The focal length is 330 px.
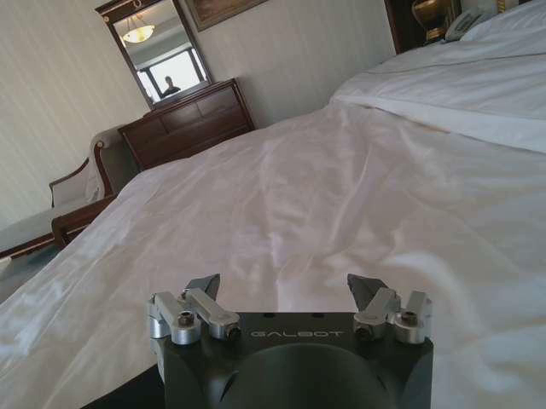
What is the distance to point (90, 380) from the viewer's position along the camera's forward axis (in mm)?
400

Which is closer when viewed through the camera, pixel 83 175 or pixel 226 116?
pixel 226 116

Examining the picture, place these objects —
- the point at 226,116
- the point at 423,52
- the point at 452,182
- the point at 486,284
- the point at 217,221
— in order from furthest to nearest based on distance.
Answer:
the point at 226,116, the point at 423,52, the point at 217,221, the point at 452,182, the point at 486,284

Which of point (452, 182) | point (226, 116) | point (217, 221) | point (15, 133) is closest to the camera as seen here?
point (452, 182)

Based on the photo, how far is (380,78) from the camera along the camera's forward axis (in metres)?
1.17

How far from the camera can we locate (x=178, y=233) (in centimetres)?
72.2

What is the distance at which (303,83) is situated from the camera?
3.38 metres

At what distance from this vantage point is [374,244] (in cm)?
42.4

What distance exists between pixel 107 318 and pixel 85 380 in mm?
125

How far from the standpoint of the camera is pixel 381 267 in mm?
376

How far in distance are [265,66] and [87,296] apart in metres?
3.14

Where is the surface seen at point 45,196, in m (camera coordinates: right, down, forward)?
(-2.494, -0.125, 3.697)

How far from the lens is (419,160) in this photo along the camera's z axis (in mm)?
600

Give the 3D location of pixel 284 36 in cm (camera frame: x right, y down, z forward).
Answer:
(14.7, -166.0, 321.4)

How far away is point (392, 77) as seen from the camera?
3.583ft

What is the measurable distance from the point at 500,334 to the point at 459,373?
48 mm

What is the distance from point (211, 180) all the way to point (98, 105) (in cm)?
299.3

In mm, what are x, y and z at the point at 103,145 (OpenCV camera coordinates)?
(-1395, -526, 2800)

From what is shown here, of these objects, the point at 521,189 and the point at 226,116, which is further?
the point at 226,116

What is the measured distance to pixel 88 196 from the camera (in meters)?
3.19

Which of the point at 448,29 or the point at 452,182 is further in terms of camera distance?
the point at 448,29

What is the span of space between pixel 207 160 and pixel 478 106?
915mm

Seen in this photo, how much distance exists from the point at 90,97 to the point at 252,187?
10.755 feet
